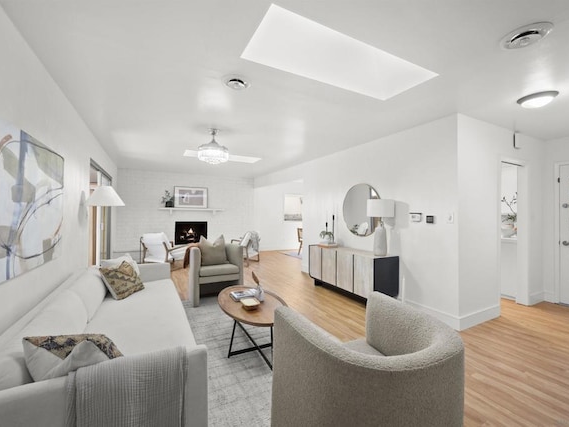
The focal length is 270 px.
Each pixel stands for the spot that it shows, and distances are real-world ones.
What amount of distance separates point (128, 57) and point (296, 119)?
1.75 metres

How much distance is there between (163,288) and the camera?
296cm

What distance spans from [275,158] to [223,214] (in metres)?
3.28

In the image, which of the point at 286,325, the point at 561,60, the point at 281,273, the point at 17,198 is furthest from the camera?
the point at 281,273

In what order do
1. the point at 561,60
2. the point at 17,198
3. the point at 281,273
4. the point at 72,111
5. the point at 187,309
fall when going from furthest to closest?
the point at 281,273
the point at 187,309
the point at 72,111
the point at 561,60
the point at 17,198

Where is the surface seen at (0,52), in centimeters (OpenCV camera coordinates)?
(-151, -86, 143)

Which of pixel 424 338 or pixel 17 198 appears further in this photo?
pixel 17 198

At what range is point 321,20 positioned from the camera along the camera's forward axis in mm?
1531

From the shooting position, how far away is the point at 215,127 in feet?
11.3

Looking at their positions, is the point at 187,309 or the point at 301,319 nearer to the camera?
the point at 301,319

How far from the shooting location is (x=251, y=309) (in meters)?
2.34

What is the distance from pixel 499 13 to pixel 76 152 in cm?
376

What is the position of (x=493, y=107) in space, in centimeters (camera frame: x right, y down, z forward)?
(215, -109, 275)

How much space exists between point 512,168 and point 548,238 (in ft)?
3.78

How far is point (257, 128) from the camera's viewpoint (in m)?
3.49

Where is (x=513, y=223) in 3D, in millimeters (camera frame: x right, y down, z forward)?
(3561, 157, 4168)

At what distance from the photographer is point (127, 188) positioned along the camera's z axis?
6845 millimetres

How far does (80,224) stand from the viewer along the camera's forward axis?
3105mm

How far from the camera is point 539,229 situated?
3.96 m

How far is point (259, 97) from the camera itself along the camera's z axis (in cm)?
253

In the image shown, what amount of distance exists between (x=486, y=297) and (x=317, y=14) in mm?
3502

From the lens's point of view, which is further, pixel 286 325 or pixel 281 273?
pixel 281 273

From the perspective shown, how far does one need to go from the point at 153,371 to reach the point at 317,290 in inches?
138
